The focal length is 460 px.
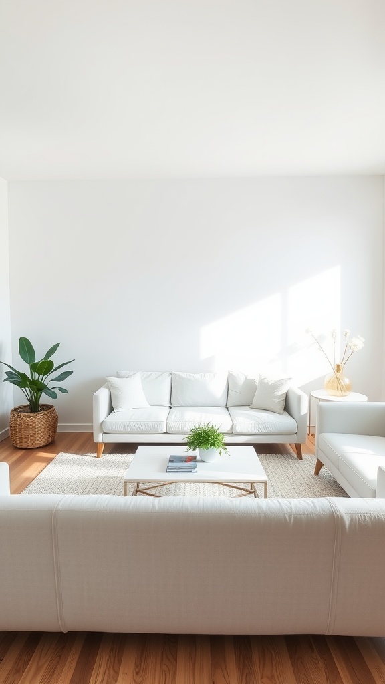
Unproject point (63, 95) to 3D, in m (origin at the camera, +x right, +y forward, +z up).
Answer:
(-0.88, 3.17, 1.69)

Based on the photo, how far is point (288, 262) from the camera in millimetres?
5246

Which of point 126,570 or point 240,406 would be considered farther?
point 240,406

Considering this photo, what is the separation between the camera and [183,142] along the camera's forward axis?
4.08 m

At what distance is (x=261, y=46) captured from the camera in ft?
8.36

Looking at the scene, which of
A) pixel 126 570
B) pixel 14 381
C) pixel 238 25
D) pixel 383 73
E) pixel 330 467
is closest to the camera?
pixel 126 570

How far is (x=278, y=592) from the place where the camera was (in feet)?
5.70

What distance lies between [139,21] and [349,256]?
11.8 feet

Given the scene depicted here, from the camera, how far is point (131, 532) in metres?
1.71

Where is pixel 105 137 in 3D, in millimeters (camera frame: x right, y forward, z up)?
(-748, 3967, 1750)

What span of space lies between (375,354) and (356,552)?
391 centimetres

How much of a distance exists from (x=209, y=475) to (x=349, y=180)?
12.3 ft

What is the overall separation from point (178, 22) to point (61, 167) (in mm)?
2798

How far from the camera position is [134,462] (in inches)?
135

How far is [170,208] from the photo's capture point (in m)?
5.26

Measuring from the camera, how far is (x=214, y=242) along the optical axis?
17.3 ft

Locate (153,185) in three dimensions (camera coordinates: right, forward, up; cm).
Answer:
(-44, 524, 177)

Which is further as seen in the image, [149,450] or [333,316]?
[333,316]

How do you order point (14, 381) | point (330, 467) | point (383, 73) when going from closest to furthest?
point (383, 73) < point (330, 467) < point (14, 381)

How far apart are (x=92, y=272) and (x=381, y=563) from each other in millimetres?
4368

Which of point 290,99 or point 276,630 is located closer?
point 276,630

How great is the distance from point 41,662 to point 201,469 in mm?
1616

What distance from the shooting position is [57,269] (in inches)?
210
